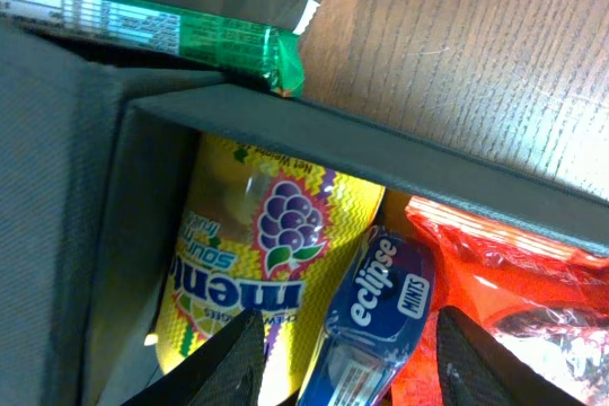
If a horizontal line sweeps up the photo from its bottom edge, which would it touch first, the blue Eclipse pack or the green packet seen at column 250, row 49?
the blue Eclipse pack
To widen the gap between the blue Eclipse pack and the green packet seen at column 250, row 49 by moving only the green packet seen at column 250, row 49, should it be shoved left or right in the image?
left
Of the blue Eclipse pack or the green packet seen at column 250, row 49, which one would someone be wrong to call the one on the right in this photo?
the green packet
